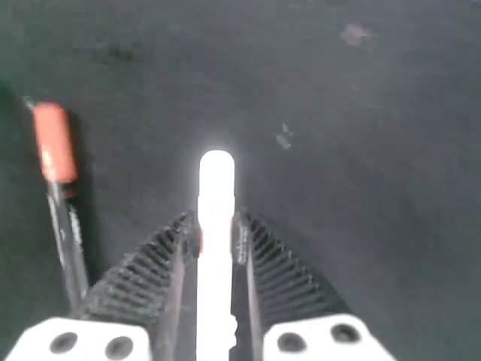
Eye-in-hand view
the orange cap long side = 0.028 m
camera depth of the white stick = 0.123 m
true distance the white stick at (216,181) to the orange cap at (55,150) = 0.055 m
